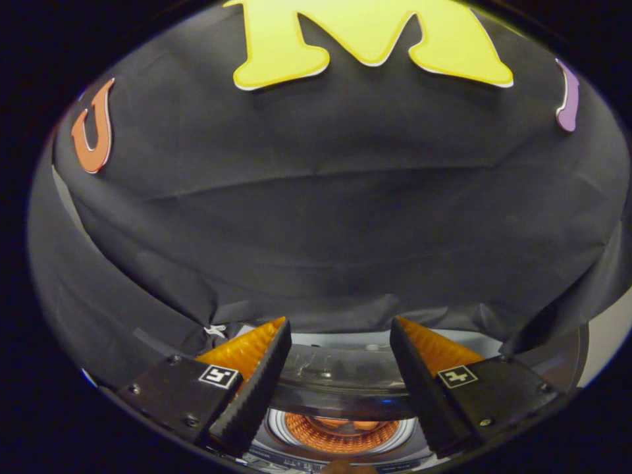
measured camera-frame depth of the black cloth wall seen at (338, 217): 39.5 centimeters
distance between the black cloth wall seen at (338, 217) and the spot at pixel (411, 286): 40.1 centimeters
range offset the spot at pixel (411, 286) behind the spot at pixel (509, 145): 40.4 centimeters
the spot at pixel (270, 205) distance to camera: 38.9 centimeters
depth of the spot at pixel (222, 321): 93.0 centimeters
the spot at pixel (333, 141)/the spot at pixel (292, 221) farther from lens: the spot at pixel (292, 221)
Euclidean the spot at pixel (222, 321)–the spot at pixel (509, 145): 127.1 centimeters
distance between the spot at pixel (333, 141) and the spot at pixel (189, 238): 47.1 centimeters
